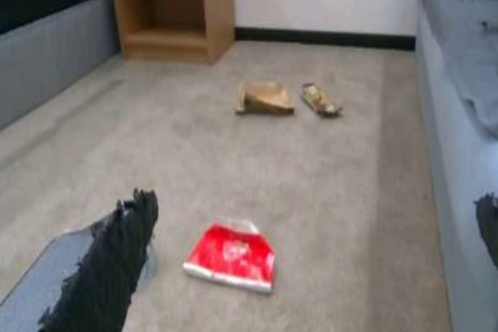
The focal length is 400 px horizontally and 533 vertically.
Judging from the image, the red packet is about 15.1 cm long.
